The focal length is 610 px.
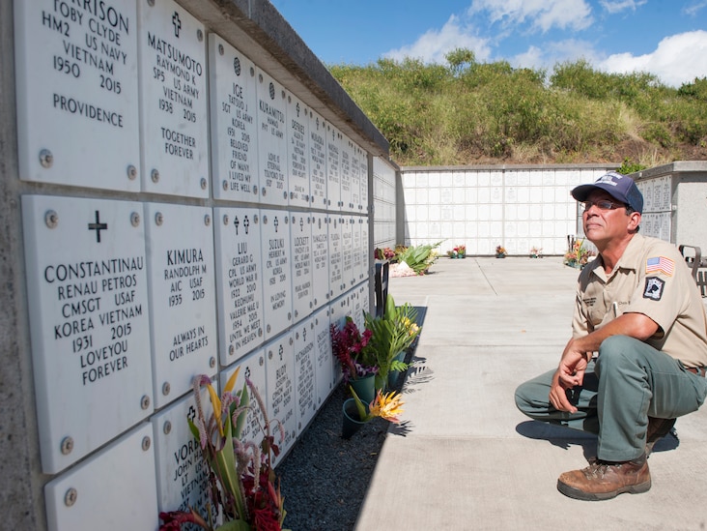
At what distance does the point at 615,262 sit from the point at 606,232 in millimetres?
179

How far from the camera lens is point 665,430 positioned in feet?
9.09

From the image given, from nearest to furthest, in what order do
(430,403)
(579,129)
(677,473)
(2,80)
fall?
(2,80) → (677,473) → (430,403) → (579,129)

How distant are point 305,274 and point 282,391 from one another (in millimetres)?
668

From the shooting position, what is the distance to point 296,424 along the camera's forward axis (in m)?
3.08

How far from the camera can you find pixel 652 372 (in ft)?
8.14

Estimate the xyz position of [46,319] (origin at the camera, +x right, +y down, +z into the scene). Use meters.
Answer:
(-0.62, 0.11, 1.24)

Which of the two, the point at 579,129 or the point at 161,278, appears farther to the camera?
the point at 579,129

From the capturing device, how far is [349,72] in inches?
1191

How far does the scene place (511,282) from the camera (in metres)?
9.79

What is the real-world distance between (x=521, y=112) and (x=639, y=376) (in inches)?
784

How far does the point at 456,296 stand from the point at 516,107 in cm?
1473

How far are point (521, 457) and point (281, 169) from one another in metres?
1.77

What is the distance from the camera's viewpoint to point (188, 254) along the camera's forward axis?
1.89 metres

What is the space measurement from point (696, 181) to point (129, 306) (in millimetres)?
8939

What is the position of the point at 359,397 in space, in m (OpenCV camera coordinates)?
(0.04, 0.80, 3.69)

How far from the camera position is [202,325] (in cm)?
198

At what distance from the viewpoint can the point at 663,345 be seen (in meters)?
2.64

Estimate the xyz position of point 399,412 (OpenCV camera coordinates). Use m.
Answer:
(0.26, 0.84, 3.48)

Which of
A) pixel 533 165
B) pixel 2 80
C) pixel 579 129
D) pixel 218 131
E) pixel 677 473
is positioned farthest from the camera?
pixel 579 129

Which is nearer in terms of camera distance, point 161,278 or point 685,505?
point 161,278

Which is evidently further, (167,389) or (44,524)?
(167,389)

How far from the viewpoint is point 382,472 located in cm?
277
